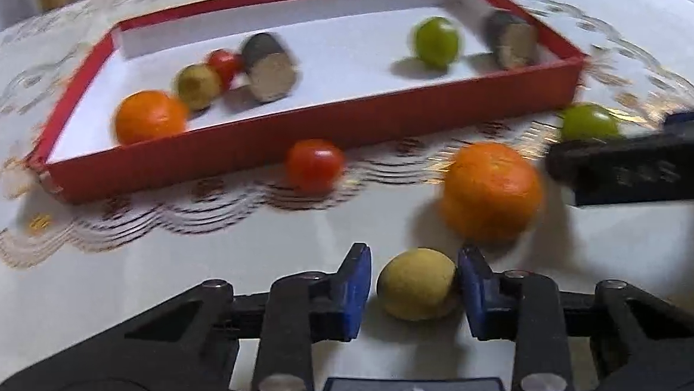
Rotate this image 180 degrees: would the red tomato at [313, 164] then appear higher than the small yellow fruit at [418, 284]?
no
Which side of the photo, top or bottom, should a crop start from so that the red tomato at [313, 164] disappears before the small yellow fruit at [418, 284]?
top
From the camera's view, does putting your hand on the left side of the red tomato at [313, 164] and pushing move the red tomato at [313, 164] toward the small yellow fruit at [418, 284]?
yes
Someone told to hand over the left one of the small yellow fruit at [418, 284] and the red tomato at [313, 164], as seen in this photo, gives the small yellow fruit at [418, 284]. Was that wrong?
yes
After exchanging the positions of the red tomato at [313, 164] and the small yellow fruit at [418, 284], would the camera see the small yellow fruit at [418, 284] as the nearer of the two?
no
